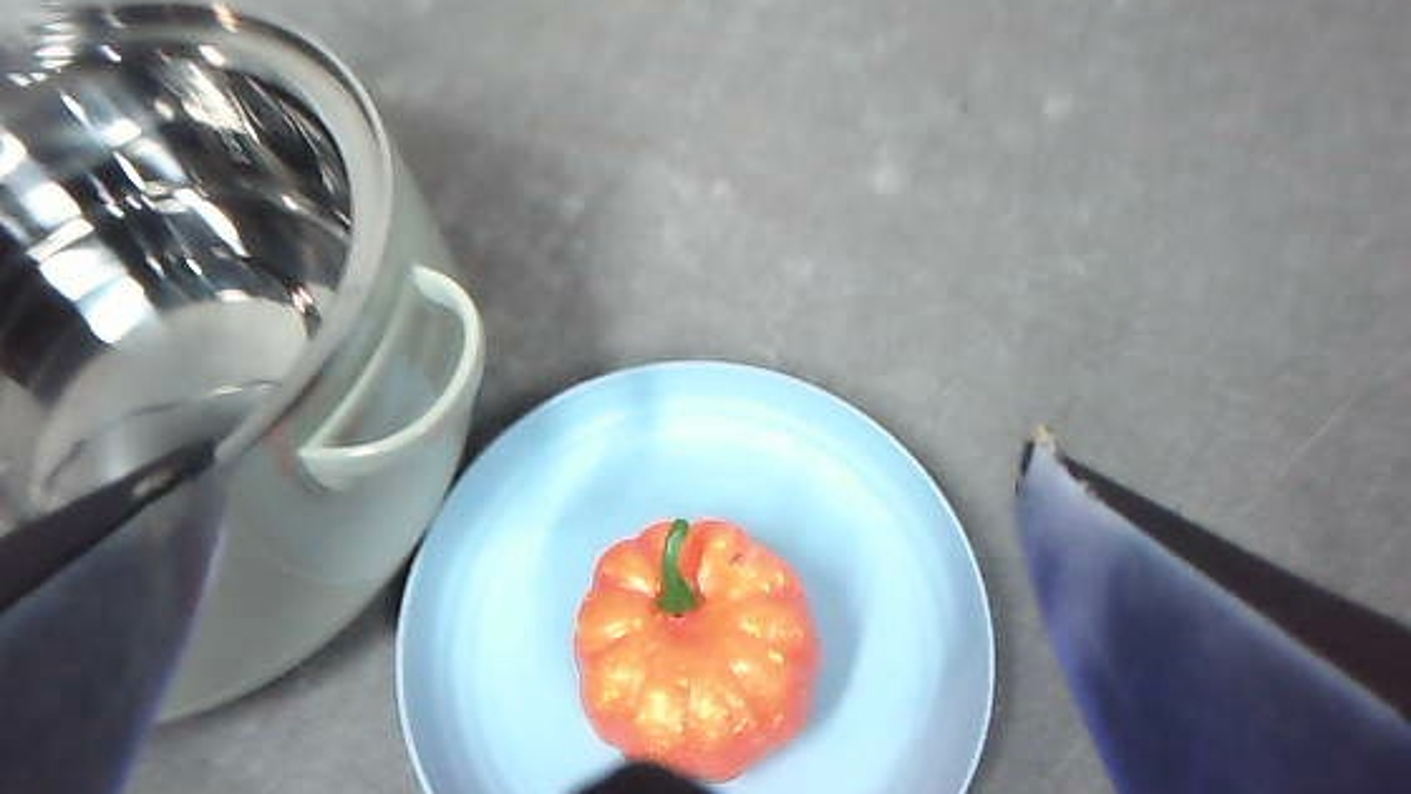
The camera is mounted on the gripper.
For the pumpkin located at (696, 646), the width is 2.9 inches.
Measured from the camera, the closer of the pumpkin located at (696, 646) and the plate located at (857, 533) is the pumpkin.
